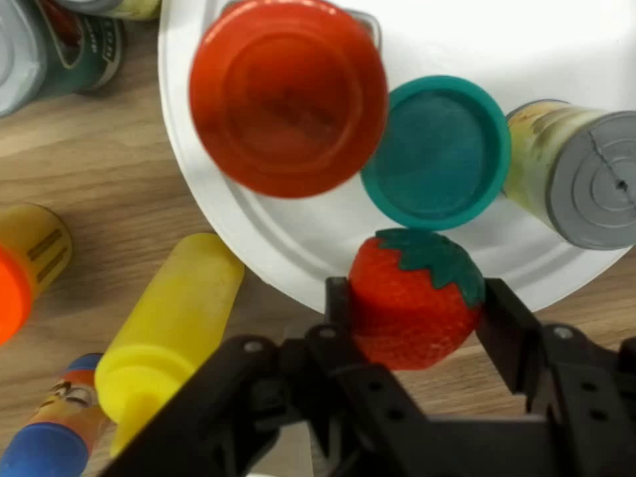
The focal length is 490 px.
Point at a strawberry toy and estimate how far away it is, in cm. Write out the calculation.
Position in the image: (415, 275)
Edge pixels: (413, 230), (421, 368)
Span in pixels = sqrt((421 - 413)**2 + (368 - 230)**2) = 138 px
True span ~ 4.5 cm
Depth = focal length * true span / span in pixels = 490 * 4.5 / 138 = 16.0 cm
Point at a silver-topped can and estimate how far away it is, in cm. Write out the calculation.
Position in the image: (600, 176)
Edge pixels: (587, 248), (605, 111)
Span in pixels = sqrt((605 - 587)**2 + (248 - 111)**2) = 138 px
True span ~ 4.4 cm
Depth = focal length * true span / span in pixels = 490 * 4.4 / 138 = 15.6 cm
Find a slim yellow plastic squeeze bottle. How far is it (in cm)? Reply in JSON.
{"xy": [167, 338], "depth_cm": 15.6}
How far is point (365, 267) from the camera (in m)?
0.16
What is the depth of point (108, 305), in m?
0.25
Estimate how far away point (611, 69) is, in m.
0.20
